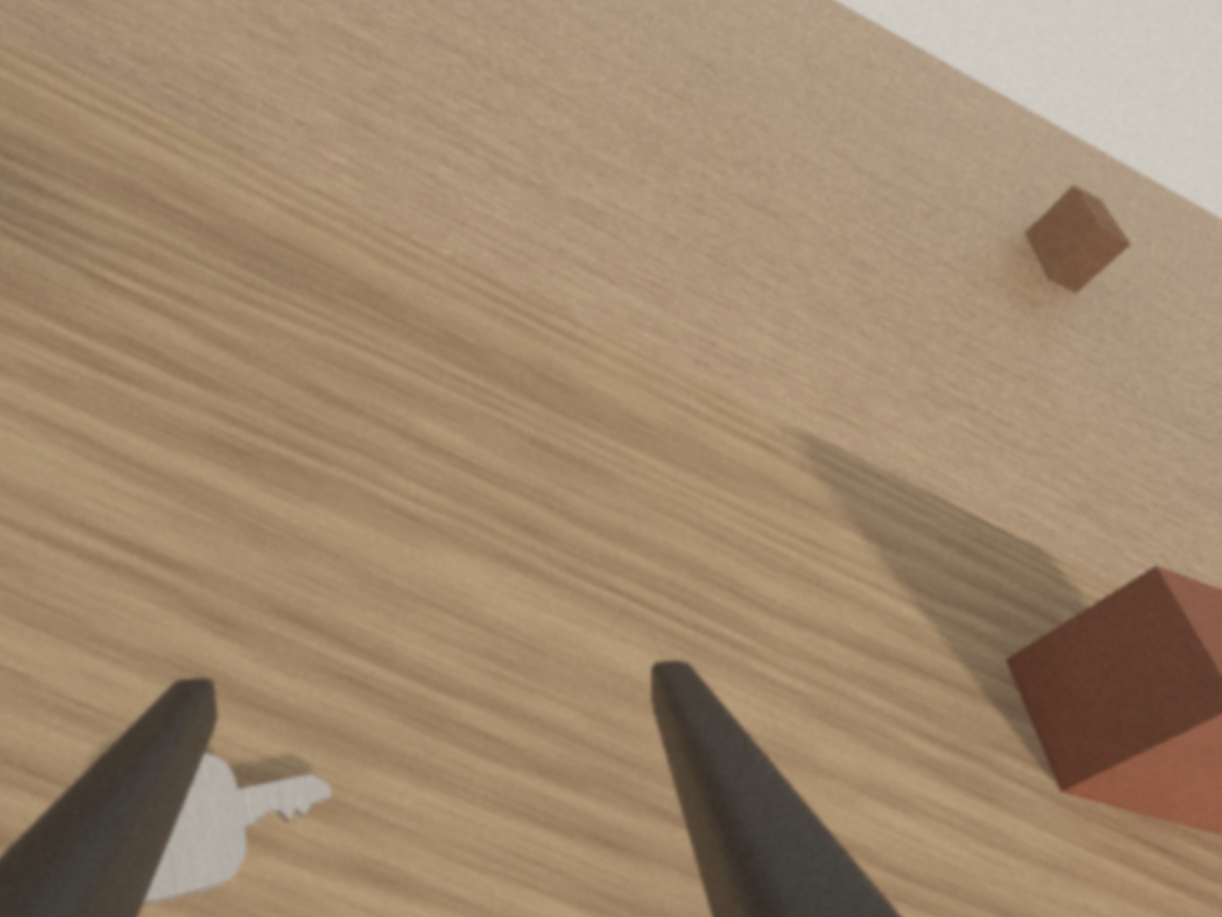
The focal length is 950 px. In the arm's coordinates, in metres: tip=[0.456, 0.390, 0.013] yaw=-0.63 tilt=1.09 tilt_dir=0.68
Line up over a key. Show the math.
Key: pixel (222, 827)
Where the gripper would land, going straight down: (301, 849)
Error right in the image ≈ -0.017 m
Error up in the image ≈ 0.001 m
Image right, in the arm's axes = (cos(yaw), sin(yaw)) = (cos(-0.63), sin(-0.63)) = (0.808, -0.589)
Image up, in the arm's axes = (-sin(yaw), cos(yaw)) = (0.589, 0.808)
Move = error right × image right + error up × image up = -0.017 × (0.808, -0.589) + 0.001 × (0.589, 0.808) = (-0.013, 0.011) m
Target = tip + move = (0.456, 0.390) + (-0.013, 0.011) = (0.443, 0.401) m
Length of the move = √((-0.013)² + 0.011²) = 0.017 m
Already lined up (within 0.02 m)? 0.017 < 0.02, so yes
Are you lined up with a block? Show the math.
Block: pixel (1136, 698)
Where the gripper would land, going straight down: (301, 849)
Error right in the image ≈ 0.229 m
Error up in the image ≈ 0.057 m
Image right, in the arm's axes = (cos(yaw), sin(yaw)) = (cos(-0.63), sin(-0.63)) = (0.808, -0.589)
Image up, in the arm's axes = (-sin(yaw), cos(yaw)) = (0.589, 0.808)
Move = error right × image right + error up × image up = 0.229 × (0.808, -0.589) + 0.057 × (0.589, 0.808) = (0.219, -0.089) m
Target = tip + move = (0.456, 0.390) + (0.219, -0.089) = (0.675, 0.301) m
Length of the move = √(0.219² + (-0.089)²) = 0.236 m
Lined up (within 0.02 m)? 0.236 ≥ 0.02, so no
